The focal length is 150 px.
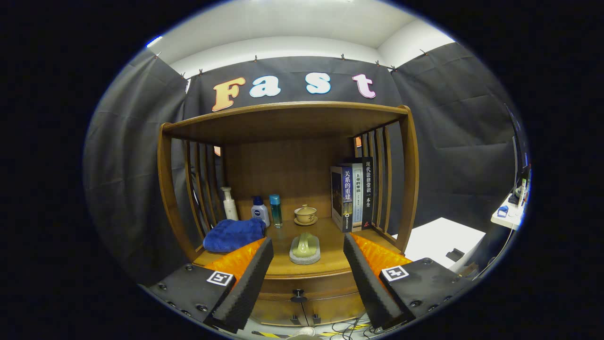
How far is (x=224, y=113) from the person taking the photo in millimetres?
237

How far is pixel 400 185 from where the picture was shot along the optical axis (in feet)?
2.91

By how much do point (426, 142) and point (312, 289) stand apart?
4.178 feet

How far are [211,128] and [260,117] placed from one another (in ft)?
0.42

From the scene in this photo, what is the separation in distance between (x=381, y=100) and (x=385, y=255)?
133.1 cm

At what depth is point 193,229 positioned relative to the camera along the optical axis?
2.893 ft

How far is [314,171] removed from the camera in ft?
1.99

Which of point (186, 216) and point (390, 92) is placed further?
point (390, 92)

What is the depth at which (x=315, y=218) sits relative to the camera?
0.56 metres

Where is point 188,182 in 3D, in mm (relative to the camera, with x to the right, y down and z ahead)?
(-312, 19, 321)

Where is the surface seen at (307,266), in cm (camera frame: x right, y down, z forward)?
(0.3, 23.9, 30.1)

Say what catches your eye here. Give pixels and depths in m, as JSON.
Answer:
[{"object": "drawer", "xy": [302, 290], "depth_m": 0.265}, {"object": "small lidded tea bowl", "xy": [305, 214], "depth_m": 0.525}, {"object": "wooden cabinet", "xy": [409, 189], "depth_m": 0.282}, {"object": "countertop", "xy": [330, 250], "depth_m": 0.368}, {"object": "scrub brush", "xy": [305, 257], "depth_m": 0.307}, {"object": "teal cap", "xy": [275, 199], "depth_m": 0.520}]

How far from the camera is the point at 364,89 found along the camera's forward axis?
39.08 inches

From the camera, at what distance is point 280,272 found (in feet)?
0.91

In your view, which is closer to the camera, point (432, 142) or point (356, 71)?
point (432, 142)

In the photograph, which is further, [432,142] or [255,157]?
[432,142]

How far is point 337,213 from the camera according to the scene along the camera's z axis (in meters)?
0.52

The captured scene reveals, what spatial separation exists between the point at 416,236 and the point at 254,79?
151.8cm
